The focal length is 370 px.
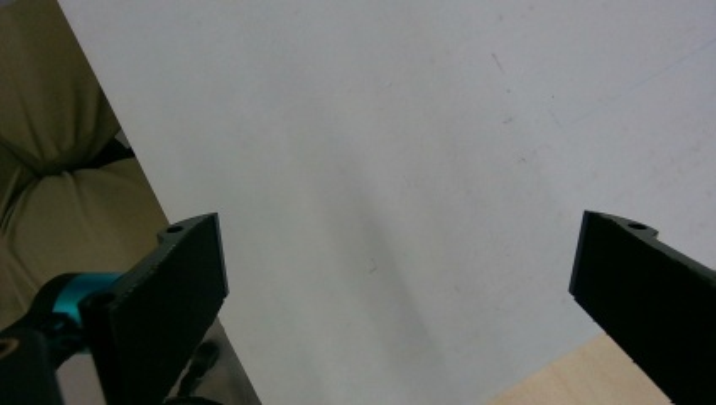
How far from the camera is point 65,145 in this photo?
40.9 cm

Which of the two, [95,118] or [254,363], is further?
[95,118]

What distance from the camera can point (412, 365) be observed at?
0.225 meters

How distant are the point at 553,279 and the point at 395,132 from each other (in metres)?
0.135

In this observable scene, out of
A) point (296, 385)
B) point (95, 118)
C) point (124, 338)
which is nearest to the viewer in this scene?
point (124, 338)

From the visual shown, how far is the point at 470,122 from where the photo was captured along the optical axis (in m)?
0.236

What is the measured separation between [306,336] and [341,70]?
17.2 centimetres

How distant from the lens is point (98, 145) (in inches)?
17.27

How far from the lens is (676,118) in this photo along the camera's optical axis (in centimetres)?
23.5

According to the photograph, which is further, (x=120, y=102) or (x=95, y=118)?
(x=95, y=118)

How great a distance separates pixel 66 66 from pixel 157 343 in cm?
44.4

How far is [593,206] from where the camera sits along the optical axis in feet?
0.759

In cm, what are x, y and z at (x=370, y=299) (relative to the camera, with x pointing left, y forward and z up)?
(-0.9, 22.8, -6.0)

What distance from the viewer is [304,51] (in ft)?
0.790

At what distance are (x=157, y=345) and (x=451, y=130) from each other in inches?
8.17

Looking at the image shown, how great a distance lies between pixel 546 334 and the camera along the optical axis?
0.740 feet

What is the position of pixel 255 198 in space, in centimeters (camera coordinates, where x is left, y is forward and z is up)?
(6.4, 23.4, 0.3)
